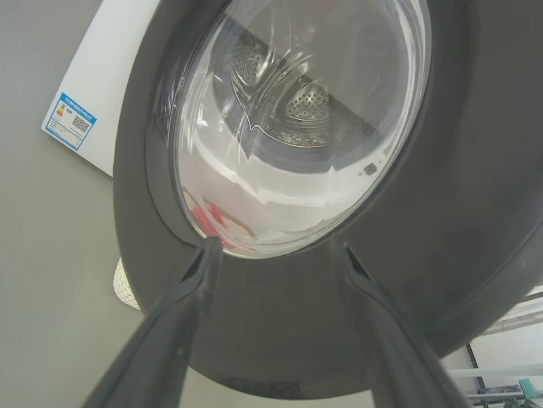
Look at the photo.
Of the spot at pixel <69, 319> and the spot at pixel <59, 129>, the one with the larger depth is the spot at pixel <59, 129>.
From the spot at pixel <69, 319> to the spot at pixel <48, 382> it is 92 millimeters.
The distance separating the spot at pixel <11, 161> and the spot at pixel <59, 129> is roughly 99 millimeters.
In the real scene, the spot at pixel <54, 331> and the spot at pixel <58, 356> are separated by 39 millimeters, point to point.
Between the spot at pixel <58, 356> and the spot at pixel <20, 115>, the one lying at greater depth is the spot at pixel <20, 115>.
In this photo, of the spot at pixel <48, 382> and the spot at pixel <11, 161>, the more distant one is the spot at pixel <11, 161>.
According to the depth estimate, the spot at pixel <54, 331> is 432 millimeters from the camera.
